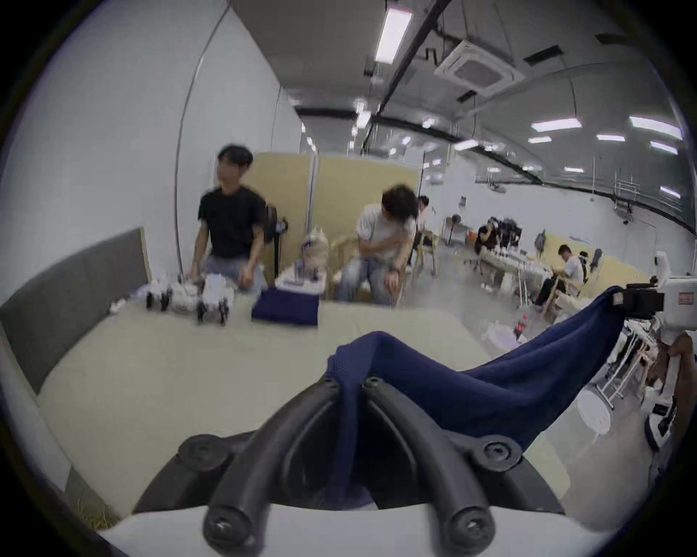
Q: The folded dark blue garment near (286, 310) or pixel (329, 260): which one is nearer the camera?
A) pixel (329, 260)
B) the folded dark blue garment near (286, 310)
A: B) the folded dark blue garment near (286, 310)
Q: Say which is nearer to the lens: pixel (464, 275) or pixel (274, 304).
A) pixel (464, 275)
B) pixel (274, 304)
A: B) pixel (274, 304)
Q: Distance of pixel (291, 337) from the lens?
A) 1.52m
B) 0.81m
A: B) 0.81m
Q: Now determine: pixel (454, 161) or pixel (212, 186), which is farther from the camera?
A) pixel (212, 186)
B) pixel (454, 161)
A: B) pixel (454, 161)
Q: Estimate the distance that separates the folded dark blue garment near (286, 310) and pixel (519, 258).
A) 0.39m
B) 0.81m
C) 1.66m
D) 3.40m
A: D) 3.40m
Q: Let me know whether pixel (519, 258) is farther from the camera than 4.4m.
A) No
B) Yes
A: A) No
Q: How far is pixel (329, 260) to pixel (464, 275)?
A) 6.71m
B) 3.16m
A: B) 3.16m
